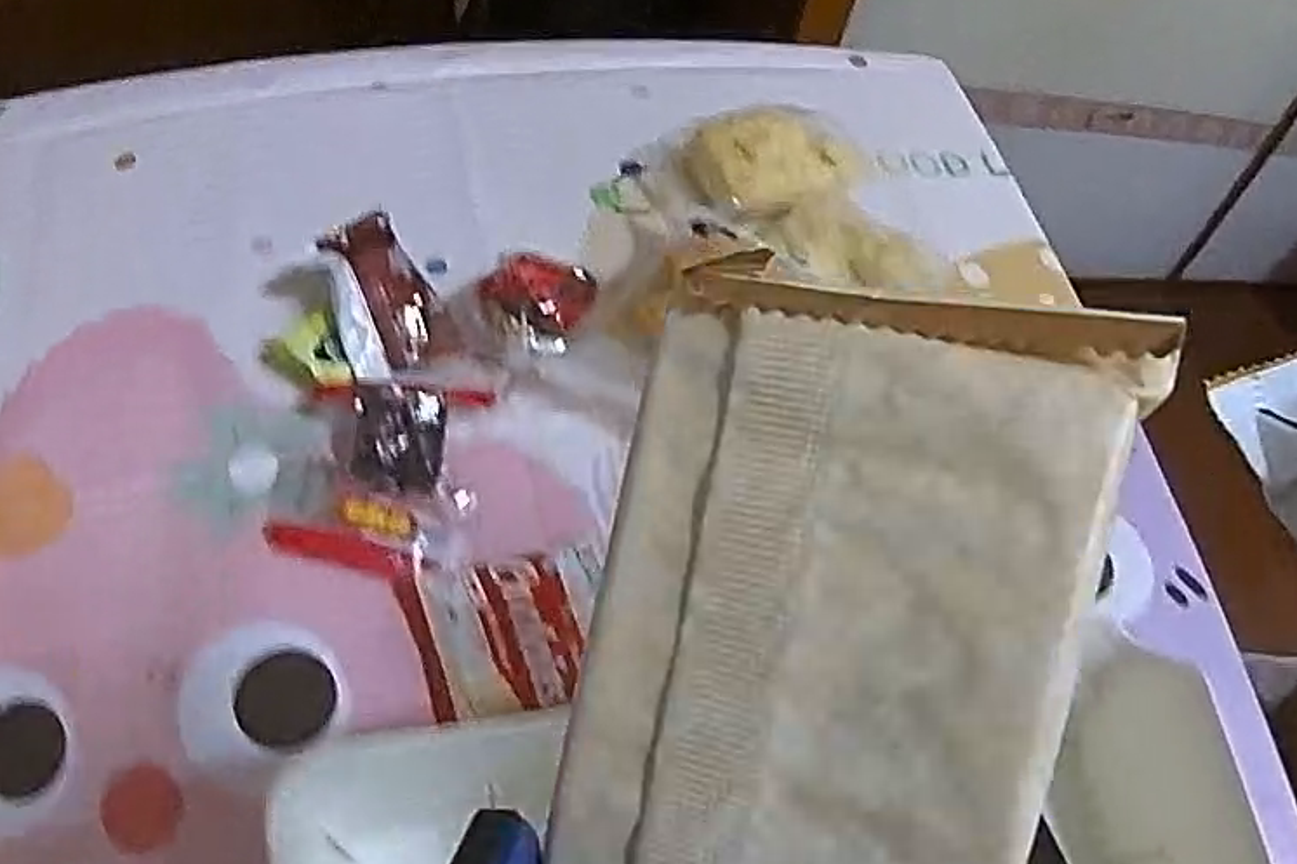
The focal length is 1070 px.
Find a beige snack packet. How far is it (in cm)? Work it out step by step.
Pixel: (837, 762)
Endpoints: (571, 723), (1028, 848)
Size in pixels = √((1028 - 571)² + (848 - 723)²) = 474 px
True size ≈ 5.0 cm
Distance from the camera = focal length · true size / size in pixels = 1070 · 5.0 / 474 = 11.3 cm
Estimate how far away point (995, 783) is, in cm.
10.2
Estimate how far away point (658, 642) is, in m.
0.114
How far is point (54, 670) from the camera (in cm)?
35.1
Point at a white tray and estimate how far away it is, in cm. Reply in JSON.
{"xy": [346, 833], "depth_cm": 33.4}
